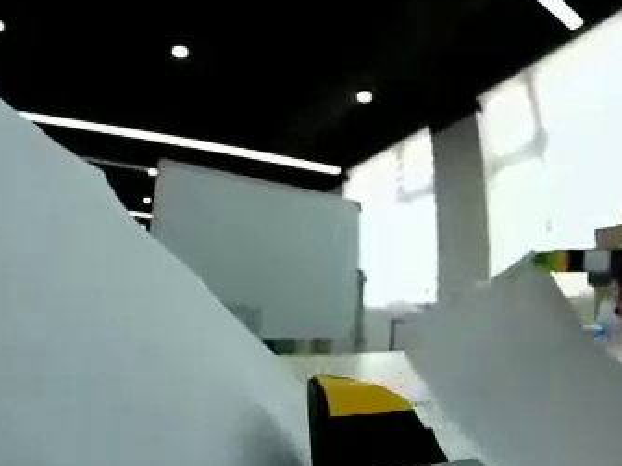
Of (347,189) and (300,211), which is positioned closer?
(300,211)

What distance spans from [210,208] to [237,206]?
0.11 metres

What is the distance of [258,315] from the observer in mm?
1169

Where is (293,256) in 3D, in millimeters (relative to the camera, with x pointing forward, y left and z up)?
(1521, 67, -90)

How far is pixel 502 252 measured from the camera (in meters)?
2.81

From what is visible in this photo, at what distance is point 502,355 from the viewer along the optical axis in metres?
0.35

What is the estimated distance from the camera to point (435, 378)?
39.0 cm

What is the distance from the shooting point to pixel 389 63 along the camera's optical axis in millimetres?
3094

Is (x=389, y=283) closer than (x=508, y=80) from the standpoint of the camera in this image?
No

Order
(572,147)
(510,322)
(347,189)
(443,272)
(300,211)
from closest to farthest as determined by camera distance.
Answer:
(510,322) → (300,211) → (572,147) → (443,272) → (347,189)

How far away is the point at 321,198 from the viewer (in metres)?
1.63

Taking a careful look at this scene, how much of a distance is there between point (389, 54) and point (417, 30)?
0.38 meters

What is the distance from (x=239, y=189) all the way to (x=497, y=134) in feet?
8.21

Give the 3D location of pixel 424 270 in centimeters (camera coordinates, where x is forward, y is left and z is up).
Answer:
(359.3, -108.5, -37.0)

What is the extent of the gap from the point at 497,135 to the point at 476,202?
0.59 m

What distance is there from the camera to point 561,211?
2.35m

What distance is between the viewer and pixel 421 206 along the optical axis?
12.406ft
